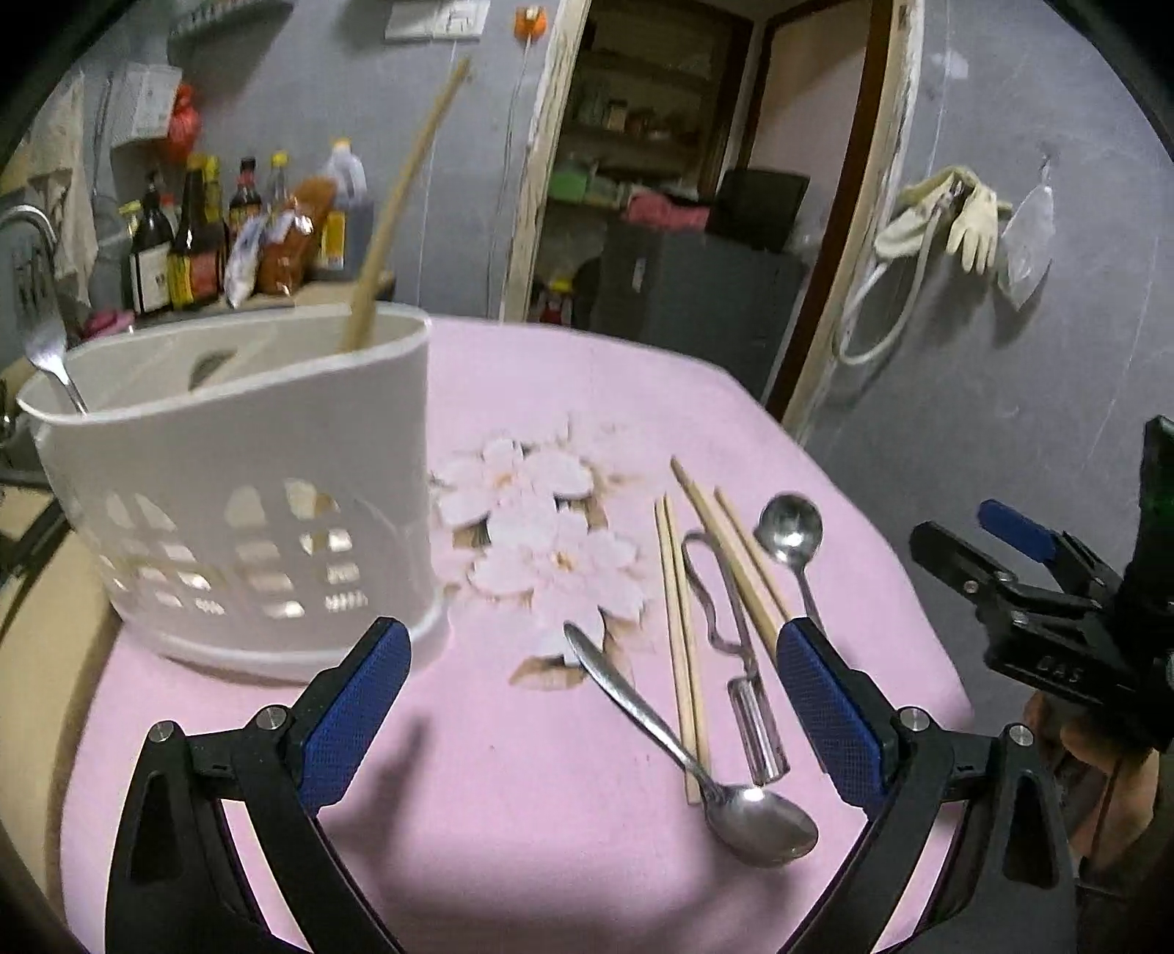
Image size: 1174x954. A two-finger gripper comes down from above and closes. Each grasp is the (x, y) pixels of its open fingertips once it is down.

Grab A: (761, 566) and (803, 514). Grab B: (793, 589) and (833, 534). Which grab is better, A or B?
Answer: A

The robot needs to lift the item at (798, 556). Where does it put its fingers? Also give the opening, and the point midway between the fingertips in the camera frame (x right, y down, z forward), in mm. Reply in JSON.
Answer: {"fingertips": [[741, 512], [831, 557]], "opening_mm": 67, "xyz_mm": [125, 26, 266]}

